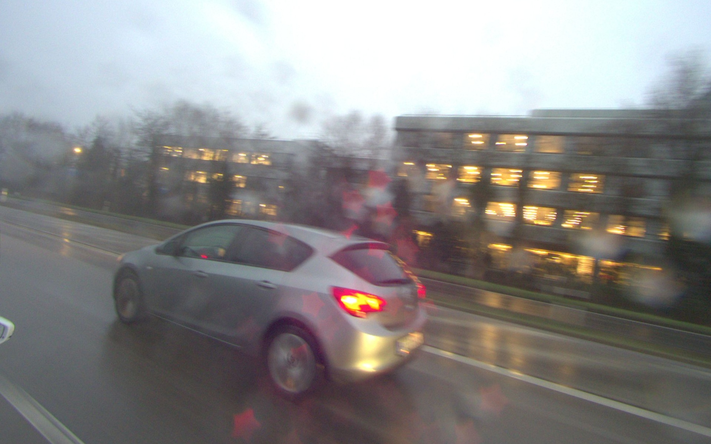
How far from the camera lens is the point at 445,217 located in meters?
25.8

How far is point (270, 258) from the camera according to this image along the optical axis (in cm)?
347

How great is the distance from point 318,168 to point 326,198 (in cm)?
439

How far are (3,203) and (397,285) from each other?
108 feet

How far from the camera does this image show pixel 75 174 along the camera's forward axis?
72.7ft

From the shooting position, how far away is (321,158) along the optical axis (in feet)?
98.0

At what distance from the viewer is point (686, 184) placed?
20.4 m

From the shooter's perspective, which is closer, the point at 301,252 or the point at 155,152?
the point at 301,252

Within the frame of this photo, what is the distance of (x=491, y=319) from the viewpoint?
809 centimetres

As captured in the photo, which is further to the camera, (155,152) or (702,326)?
(155,152)

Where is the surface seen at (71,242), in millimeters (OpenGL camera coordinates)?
(-17317, -640, -22167)

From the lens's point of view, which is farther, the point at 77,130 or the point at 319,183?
the point at 319,183

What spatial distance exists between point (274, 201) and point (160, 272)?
26.6 metres

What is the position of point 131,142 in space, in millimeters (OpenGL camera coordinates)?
(-22816, 8720, -36932)

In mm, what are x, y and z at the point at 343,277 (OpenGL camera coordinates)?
(-108, -359, -2986)

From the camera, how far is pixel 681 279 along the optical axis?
71.8ft

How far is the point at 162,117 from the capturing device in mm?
33139

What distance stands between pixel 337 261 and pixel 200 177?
31.7 metres

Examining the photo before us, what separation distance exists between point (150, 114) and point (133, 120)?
591 centimetres

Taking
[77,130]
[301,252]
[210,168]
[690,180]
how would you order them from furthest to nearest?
[210,168]
[690,180]
[77,130]
[301,252]

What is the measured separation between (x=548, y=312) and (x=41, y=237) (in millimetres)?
26670

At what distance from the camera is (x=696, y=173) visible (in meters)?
20.0

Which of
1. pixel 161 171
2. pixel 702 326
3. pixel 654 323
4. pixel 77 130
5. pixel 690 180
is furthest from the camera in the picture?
pixel 161 171
